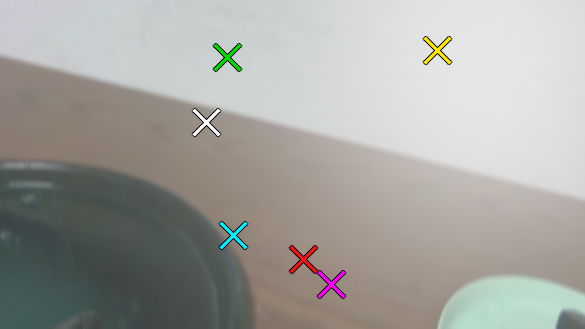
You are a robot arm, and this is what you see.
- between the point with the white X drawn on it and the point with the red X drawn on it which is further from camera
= point with the white X drawn on it
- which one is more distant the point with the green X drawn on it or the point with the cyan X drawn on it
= point with the green X drawn on it
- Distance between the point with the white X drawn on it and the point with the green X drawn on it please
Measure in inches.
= 3.7
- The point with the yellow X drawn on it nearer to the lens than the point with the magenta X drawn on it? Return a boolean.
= False
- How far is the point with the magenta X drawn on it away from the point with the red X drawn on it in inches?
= 1.4
